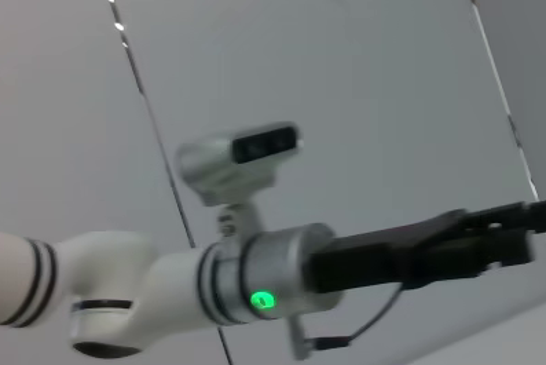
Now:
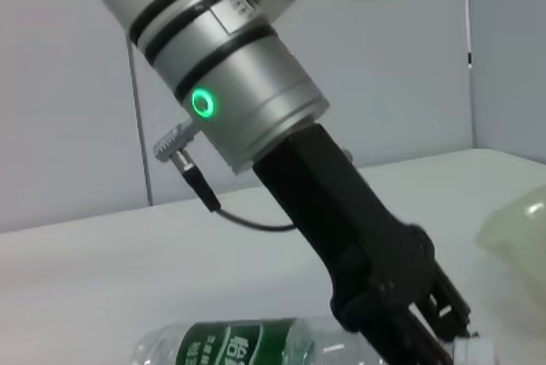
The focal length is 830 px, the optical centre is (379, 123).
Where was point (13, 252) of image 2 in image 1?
out of view
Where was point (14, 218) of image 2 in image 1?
out of view
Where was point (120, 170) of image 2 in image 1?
out of view
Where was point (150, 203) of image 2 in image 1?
out of view
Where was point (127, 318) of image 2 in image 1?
out of view
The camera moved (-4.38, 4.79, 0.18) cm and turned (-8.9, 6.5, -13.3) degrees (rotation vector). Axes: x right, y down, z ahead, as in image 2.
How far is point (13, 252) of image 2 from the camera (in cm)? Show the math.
In image 1: out of view, so can't triangulate
Depth ≈ 76.1 cm
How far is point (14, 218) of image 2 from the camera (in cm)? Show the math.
In image 1: out of view, so can't triangulate
Depth ≈ 83.1 cm
